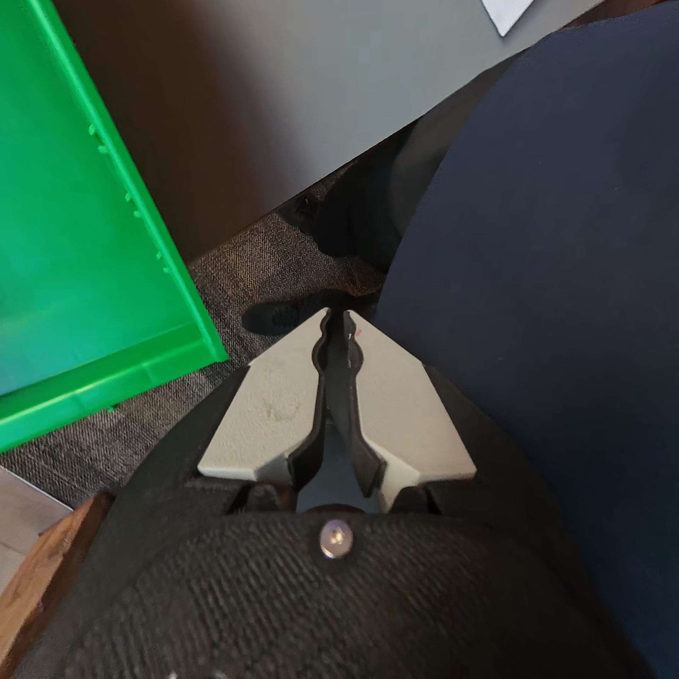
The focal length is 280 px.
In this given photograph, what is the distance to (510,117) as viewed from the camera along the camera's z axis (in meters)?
0.151

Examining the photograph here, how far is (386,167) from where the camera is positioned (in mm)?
283

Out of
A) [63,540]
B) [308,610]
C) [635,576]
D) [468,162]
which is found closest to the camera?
[308,610]

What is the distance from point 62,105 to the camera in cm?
15.1

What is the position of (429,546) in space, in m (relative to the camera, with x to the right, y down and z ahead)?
(0.015, 0.035, 0.049)

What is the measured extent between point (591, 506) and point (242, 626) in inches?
4.50

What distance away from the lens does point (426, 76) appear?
8.71 inches

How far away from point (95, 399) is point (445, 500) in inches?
6.69

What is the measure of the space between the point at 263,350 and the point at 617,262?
89.5 cm

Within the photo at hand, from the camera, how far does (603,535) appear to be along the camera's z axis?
93 millimetres

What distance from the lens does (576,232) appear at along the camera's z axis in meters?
0.114

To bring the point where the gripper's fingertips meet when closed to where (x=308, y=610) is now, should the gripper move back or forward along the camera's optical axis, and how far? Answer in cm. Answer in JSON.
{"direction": "back", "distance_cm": 11.0}

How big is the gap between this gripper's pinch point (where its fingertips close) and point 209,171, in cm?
13.0

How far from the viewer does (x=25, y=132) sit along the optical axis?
148 millimetres

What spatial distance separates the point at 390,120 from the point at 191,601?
28.0 cm

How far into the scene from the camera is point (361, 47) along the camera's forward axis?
200 mm

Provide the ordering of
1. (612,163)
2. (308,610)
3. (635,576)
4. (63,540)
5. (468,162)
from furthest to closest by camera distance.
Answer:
(63,540) → (468,162) → (612,163) → (635,576) → (308,610)

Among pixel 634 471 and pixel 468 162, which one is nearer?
pixel 634 471

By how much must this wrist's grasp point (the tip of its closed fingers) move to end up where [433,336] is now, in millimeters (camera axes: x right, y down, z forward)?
(51, 14, 2)

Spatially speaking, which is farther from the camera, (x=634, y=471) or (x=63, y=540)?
(x=63, y=540)

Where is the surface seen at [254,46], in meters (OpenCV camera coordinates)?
(-0.053, -0.182, 0.178)

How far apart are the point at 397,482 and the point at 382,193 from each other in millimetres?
299

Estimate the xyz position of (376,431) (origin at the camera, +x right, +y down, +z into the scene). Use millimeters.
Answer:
(9, 24, 73)

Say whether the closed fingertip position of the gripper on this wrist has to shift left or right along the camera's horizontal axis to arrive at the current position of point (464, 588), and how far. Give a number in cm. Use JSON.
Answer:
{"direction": "right", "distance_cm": 2.0}

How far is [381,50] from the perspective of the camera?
0.205 metres

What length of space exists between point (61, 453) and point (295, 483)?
106.6 cm

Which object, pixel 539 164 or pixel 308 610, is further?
pixel 539 164
